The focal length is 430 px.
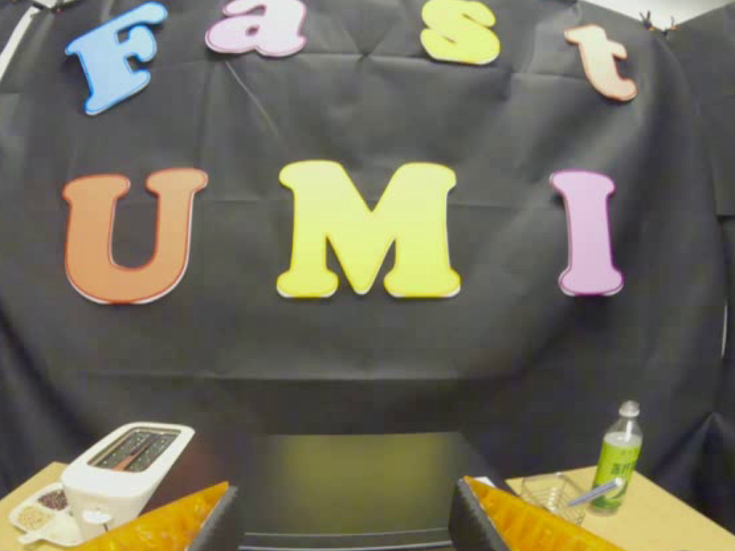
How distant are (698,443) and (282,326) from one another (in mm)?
1010

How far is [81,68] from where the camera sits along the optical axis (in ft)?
2.653

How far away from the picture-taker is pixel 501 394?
30.40 inches

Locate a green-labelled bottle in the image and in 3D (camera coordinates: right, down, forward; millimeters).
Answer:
[617,457], at (336, 260, 455)

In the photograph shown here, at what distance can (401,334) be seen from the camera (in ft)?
2.587

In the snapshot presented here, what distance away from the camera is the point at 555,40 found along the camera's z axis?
37.53 inches

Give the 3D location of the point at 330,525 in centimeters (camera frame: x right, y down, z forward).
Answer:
(-2.5, 19.7, 25.3)

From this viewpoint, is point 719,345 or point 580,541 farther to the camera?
point 719,345

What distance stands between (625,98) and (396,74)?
60.3cm

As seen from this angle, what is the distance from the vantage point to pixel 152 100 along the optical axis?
836mm

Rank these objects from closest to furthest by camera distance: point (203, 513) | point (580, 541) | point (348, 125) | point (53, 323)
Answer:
point (580, 541) → point (203, 513) → point (53, 323) → point (348, 125)

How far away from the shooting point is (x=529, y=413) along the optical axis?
770 millimetres

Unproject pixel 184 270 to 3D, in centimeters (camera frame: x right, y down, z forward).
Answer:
(-34.5, -1.8, 77.6)

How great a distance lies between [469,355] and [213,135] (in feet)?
2.385

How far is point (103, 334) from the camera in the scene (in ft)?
2.365

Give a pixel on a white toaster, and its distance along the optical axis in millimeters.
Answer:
(127, 469), 361 millimeters

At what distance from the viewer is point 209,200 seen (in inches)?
32.01

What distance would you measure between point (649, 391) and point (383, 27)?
1.159 meters

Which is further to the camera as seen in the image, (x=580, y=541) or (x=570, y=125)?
(x=570, y=125)
